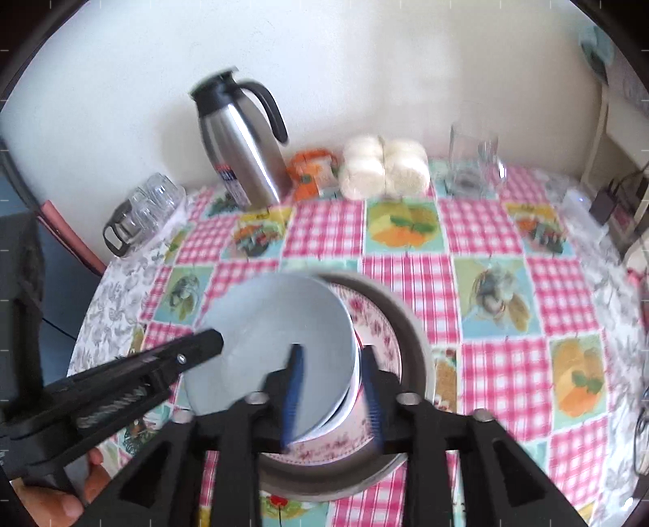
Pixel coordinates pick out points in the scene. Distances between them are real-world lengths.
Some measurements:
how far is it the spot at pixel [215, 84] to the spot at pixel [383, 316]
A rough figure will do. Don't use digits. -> Sixteen inches.
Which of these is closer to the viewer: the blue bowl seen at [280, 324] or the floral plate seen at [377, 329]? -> The blue bowl.
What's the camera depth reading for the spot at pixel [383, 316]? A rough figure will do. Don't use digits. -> Nine inches.
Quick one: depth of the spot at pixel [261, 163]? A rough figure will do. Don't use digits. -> Fifteen inches.
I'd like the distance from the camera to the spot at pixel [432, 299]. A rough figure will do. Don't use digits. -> Eleven inches.
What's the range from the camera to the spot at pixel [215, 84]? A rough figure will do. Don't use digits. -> Ten inches.
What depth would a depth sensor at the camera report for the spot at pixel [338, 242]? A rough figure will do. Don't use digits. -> Fourteen inches.
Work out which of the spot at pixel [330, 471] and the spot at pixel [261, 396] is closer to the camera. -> The spot at pixel [261, 396].
